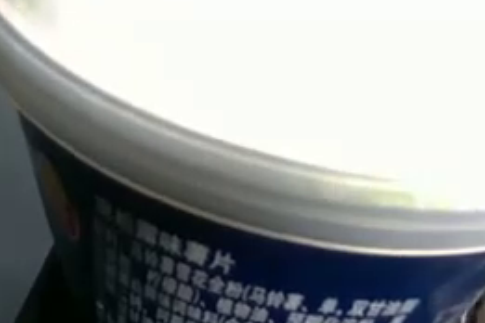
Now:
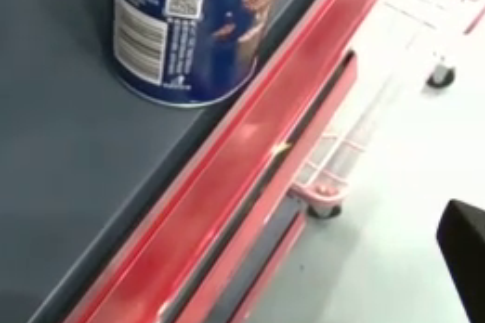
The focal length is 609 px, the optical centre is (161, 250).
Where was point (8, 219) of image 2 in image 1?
out of view
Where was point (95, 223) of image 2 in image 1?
out of view
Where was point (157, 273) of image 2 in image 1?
out of view
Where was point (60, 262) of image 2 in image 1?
out of view
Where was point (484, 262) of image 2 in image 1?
on the gripper
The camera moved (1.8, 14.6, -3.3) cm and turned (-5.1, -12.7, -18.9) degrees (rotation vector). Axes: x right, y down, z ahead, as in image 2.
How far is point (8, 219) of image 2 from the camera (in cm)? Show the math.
Same point in image 1: out of view, so can't triangulate
Estimated depth ≈ 22.9 cm
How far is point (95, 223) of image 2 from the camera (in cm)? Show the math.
Same point in image 1: out of view, so can't triangulate
Estimated depth ≈ 23.0 cm
